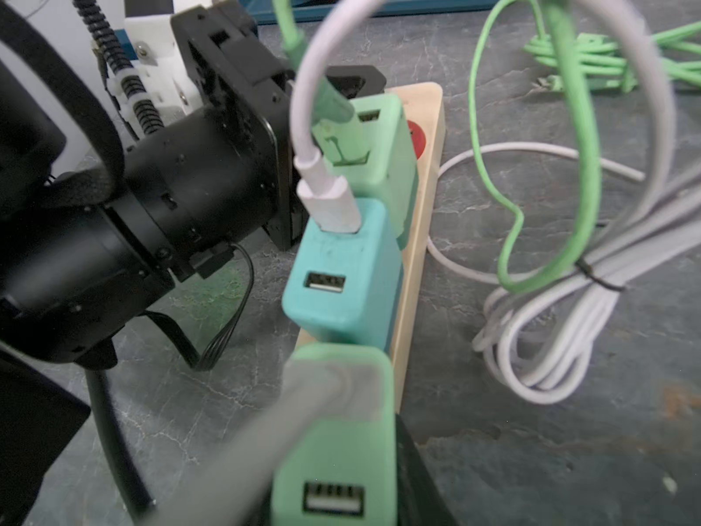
> At what distance from the camera does the point at 605,359 appear? Tell me briefly.
Approximately 5 inches.
> What's the distance from my viewpoint to the point at 458,506? Tell me briefly.
I'd say 5 inches.
> what is distance of the point at 563,359 to the camera
Tell me briefly.
4 inches, roughly.
> More than 2.8 inches between the camera and the point at 41,284?
Yes.
